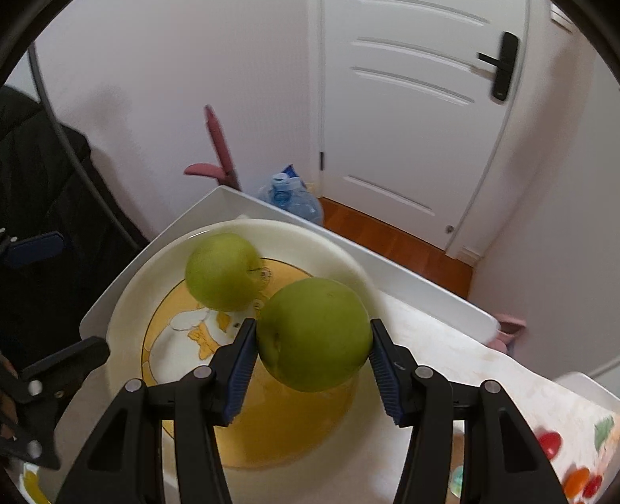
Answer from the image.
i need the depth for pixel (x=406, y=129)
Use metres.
I'd estimate 0.830 m.
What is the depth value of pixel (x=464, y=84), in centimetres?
The camera is 56.1 cm from pixel (x=464, y=84).
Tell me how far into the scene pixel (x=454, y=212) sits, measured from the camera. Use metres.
That's 0.954 m.
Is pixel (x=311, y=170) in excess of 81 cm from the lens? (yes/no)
yes
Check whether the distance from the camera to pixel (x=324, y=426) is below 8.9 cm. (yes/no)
no
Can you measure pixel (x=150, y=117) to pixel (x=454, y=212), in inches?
~46.3 in
